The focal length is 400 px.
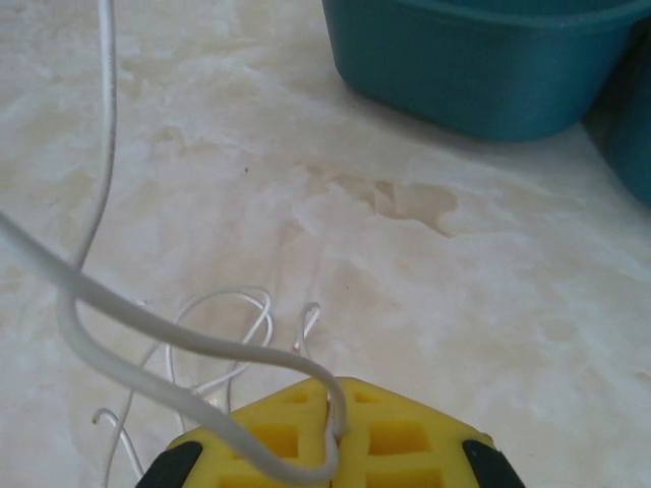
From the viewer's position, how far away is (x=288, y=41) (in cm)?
27.9

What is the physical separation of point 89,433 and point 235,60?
0.23 meters

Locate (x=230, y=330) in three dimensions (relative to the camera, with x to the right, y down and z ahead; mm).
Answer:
(-37, 32, 157)

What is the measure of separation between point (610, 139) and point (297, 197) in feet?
0.48

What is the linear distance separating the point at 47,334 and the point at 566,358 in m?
0.20

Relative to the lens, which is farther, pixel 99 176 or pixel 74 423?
pixel 99 176

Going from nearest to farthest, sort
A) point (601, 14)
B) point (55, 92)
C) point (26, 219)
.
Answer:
1. point (601, 14)
2. point (26, 219)
3. point (55, 92)

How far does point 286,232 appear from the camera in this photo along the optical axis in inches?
7.17

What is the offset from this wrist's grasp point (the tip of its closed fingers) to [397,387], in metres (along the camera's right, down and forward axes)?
(0.024, 0.013, 0.045)

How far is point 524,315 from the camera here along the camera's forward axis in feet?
0.49

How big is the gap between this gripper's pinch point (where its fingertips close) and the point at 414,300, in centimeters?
7.4

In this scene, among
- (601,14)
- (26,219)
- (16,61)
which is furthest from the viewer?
(16,61)

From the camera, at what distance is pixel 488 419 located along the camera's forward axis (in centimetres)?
13.0

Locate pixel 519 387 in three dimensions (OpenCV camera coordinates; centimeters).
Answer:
(6.6, 4.7, 13.4)

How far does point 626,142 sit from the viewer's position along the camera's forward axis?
0.534ft

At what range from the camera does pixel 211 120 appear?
9.28 inches

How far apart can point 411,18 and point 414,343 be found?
0.13 m

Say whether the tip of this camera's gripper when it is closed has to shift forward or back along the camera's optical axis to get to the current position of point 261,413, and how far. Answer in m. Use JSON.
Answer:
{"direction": "back", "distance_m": 0.020}

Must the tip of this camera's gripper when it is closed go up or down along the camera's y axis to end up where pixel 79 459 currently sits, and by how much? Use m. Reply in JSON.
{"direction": "down", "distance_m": 0.036}

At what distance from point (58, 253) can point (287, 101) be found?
14.7cm

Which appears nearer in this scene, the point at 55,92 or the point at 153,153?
the point at 153,153

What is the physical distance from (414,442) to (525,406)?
81 millimetres

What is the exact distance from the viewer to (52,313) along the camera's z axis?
0.17 m

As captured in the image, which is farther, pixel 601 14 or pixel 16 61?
pixel 16 61

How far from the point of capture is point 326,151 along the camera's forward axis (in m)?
0.21

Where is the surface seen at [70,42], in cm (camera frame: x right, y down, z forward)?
(-20.1, -16.2, 31.1)

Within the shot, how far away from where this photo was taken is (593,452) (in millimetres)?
121
